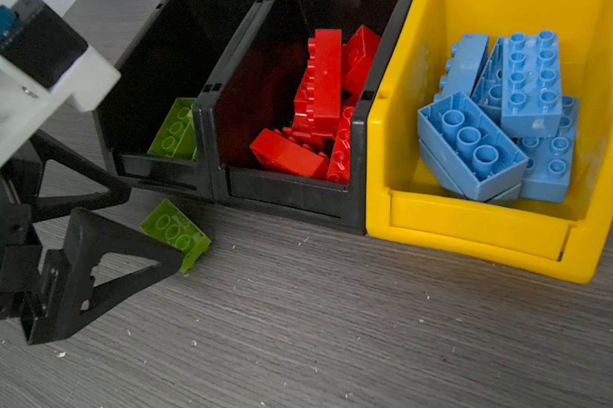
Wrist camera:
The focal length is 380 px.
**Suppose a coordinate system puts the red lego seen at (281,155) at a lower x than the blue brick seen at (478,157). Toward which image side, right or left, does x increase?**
right

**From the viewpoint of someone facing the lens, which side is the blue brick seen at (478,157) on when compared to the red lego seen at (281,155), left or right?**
left

